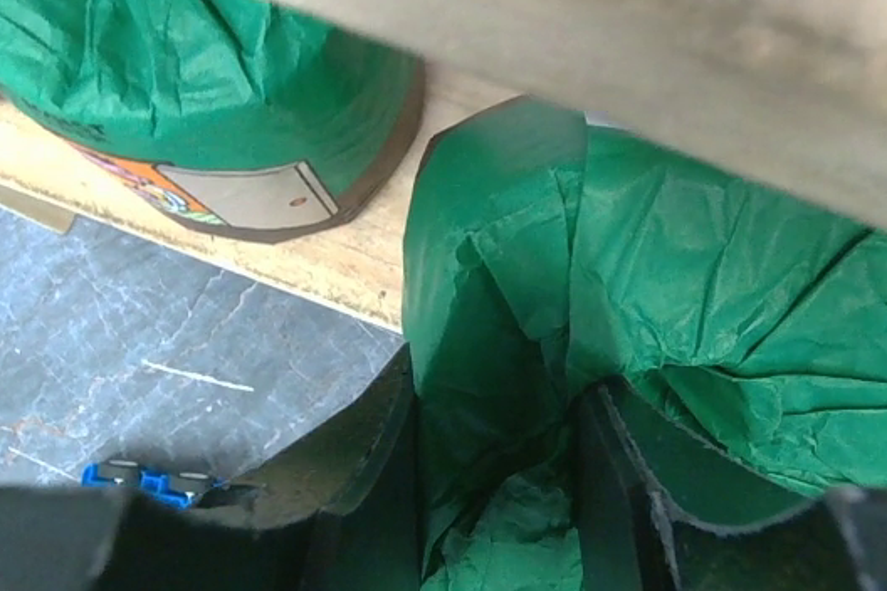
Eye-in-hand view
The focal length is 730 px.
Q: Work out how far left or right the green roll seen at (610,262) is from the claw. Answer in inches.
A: right by 0.6 inches
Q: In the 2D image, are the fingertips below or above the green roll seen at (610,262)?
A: below
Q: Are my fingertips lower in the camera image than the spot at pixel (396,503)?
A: no
